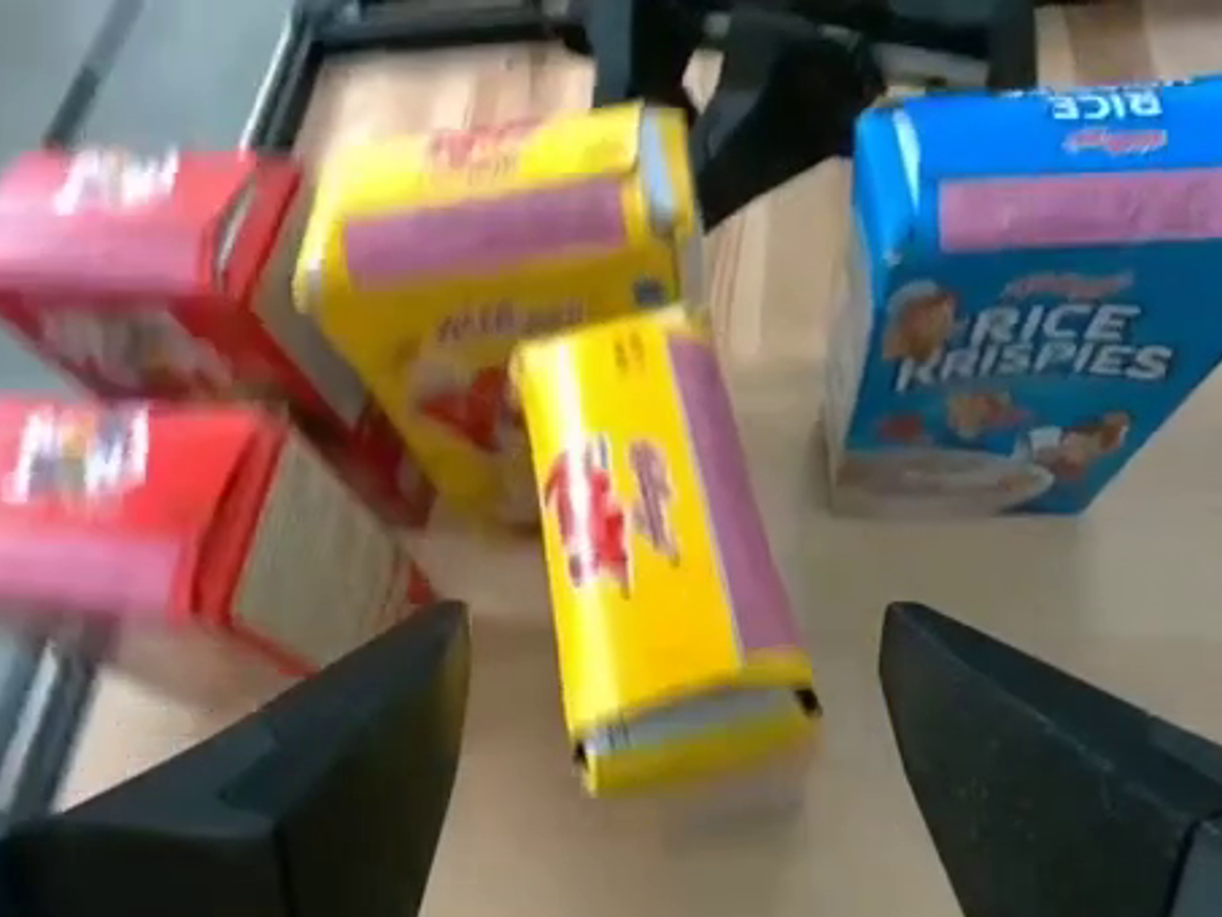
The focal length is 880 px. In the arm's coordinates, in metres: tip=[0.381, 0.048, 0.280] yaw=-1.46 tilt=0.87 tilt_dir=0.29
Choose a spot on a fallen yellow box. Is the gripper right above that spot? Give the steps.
Fallen yellow box: pixel (656, 556)
Where the gripper would land: (704, 687)
Offset right in the picture ≈ -0.006 m
Offset up in the picture ≈ 0.020 m
Picture right, in the arm's axes = (cos(yaw), sin(yaw)) = (cos(-1.46), sin(-1.46)) = (0.111, -0.994)
Picture up, in the arm's axes = (-sin(yaw), cos(yaw)) = (0.994, 0.111)
Move = offset right × picture right + offset up × picture up = -0.006 × (0.111, -0.994) + 0.020 × (0.994, 0.111) = (0.019, 0.008) m
New position = tip + move = (0.381, 0.048) + (0.019, 0.008) = (0.400, 0.056) m
Length of the move = √(0.019² + 0.008²) = 0.021 m
Lined up (within 0.02 m)? 0.021 ≥ 0.02, so no
